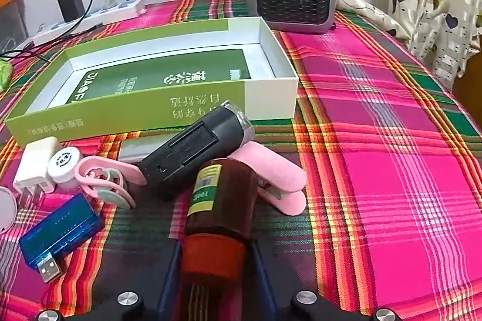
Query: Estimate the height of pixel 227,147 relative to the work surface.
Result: Its height is 0.8 inches.
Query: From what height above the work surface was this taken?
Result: The camera is at 4.8 inches.
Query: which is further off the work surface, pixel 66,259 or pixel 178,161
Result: It's pixel 178,161.
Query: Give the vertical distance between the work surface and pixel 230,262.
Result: Its height is 0.8 inches.
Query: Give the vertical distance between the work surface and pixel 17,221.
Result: It's 0.0 inches up.
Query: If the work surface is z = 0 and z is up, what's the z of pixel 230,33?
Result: It's 0.7 inches up.
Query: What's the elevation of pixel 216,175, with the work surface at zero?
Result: It's 1.2 inches up.
